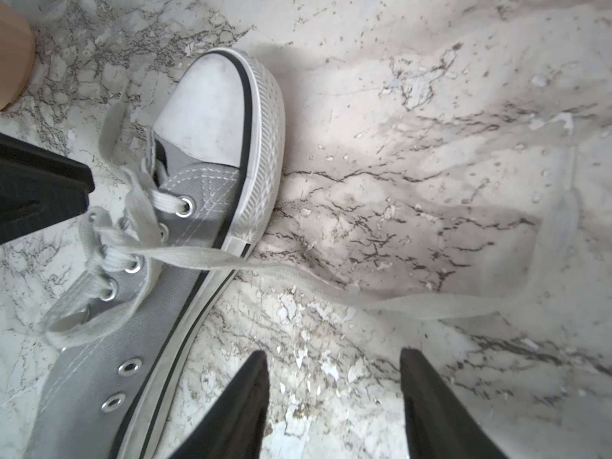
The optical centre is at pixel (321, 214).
Operator: With the camera at the origin and axes x right, y down, z forward, what are the coordinates of the sole in cm?
Robot: (-3.0, -3.8, 13.6)
Operator: Taking the point where the gripper's fingers meet when closed as the origin, give the x, y, z location of the sneaker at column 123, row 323 in cm along the camera axes, x right, y down, z forward.
Robot: (-8.8, -0.6, 2.1)
